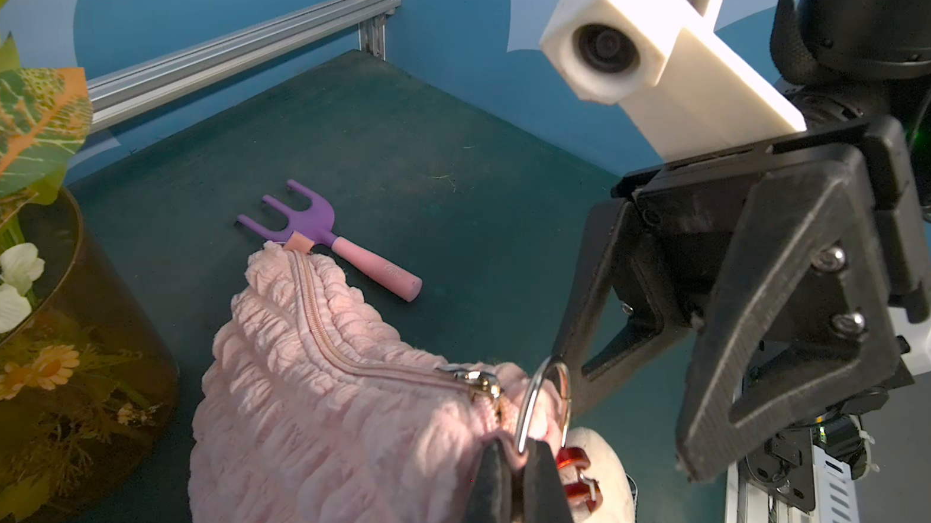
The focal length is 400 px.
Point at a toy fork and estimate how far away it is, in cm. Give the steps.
Pixel: (312, 222)
Opposite edges: (262, 199), (420, 287)
Span in pixels = √((420 - 262)² + (287 - 199)²) = 181 px
Physical span ≈ 19.9 cm
Distance = focal length · physical span / span in pixels = 400 · 19.9 / 181 = 44.0 cm
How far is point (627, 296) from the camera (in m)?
0.18
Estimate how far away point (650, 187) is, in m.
0.17
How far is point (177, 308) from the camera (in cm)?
35.2
